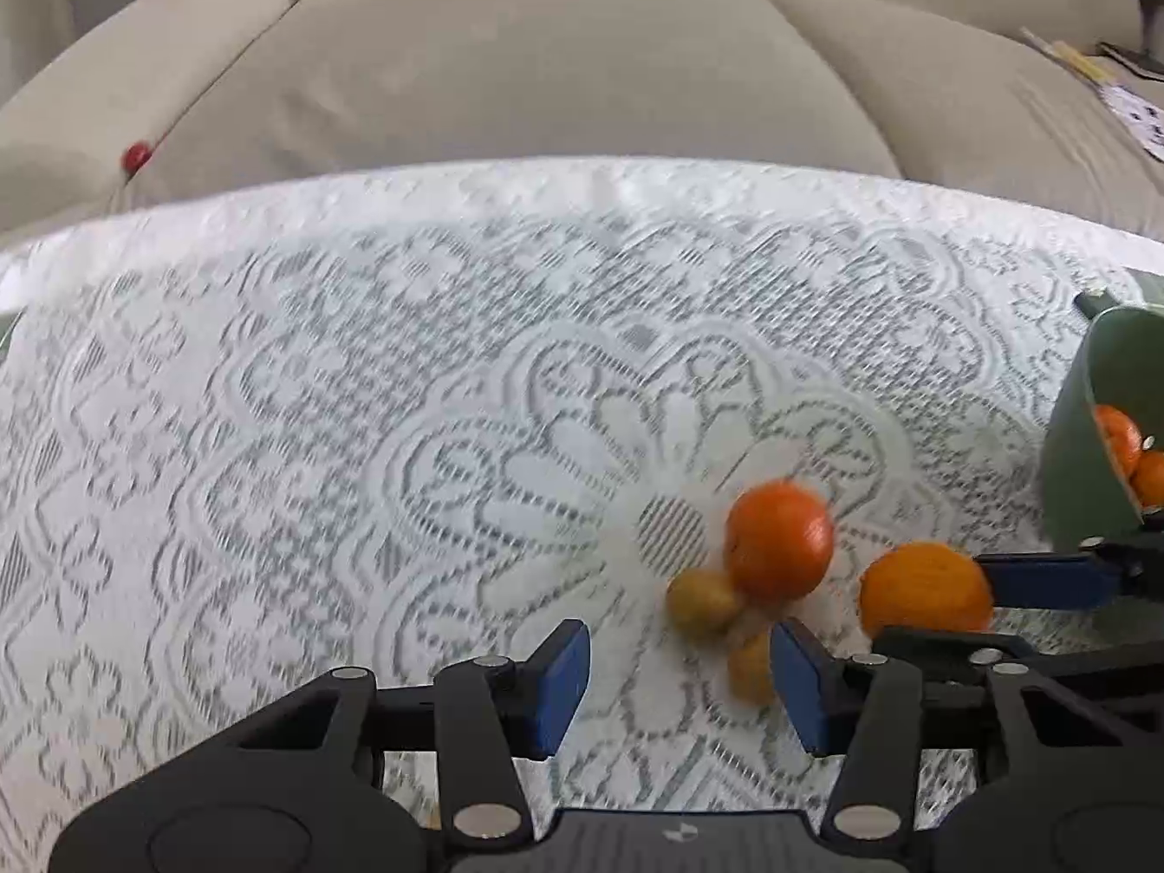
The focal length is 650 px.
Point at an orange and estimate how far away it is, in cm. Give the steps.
Location: (779, 531)
Edge pixels: (778, 480), (778, 602)
Apparent span = 602 − 480 = 122 px
True span ≈ 4.4 cm
Depth = focal length × true span / apparent span = 650 × 4.4 / 122 = 23.4 cm
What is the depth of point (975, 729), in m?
0.088
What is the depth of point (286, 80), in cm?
44.4
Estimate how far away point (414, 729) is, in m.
0.089
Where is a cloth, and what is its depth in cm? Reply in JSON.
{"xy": [394, 422], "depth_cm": 26.7}
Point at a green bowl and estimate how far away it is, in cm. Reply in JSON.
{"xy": [1141, 363], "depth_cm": 29.1}
